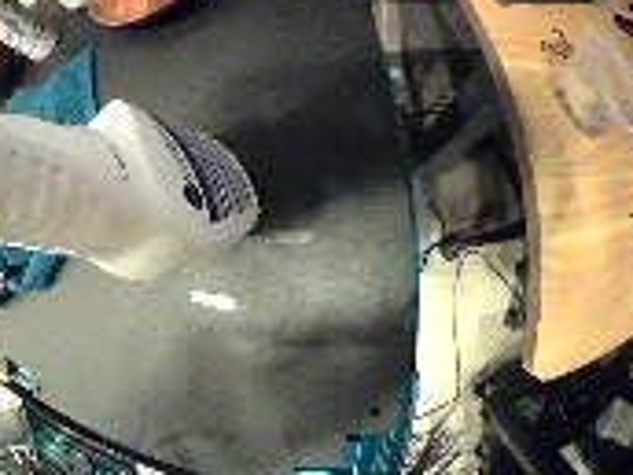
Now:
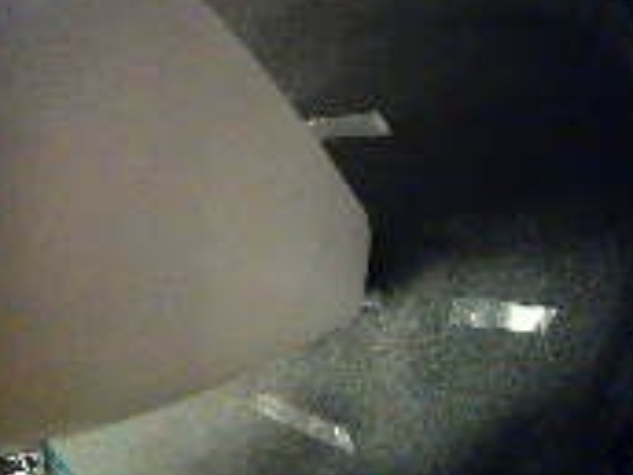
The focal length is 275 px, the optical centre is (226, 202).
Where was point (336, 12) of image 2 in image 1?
[219, 97]
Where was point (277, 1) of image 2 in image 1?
[189, 85]
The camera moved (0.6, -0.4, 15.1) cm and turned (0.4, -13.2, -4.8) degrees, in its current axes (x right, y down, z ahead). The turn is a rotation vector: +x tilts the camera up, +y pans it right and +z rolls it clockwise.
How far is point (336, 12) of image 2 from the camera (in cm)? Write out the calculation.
Same point in image 1: (219, 97)
Lens distortion: too large to triangulate
Depth by eye ~ 12.6 cm
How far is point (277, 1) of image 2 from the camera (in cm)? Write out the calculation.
Same point in image 1: (189, 85)
Lens distortion: too large to triangulate
Depth by eye ~ 14.9 cm
